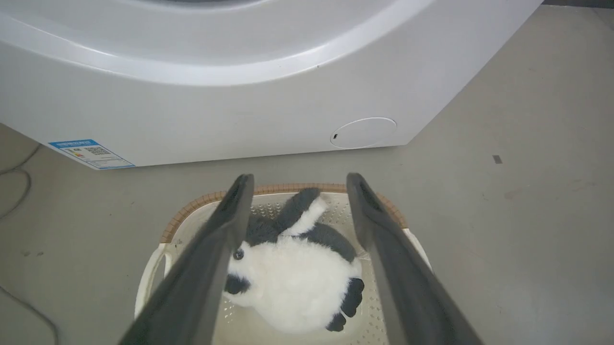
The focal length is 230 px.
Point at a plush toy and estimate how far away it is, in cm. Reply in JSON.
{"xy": [293, 279], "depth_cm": 28.4}
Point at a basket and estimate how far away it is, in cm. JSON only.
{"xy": [242, 328], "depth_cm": 36.5}
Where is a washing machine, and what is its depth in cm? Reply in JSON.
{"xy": [150, 82], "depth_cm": 24.7}
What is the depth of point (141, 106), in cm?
28.1
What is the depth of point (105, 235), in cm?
42.0
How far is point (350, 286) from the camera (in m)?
0.289
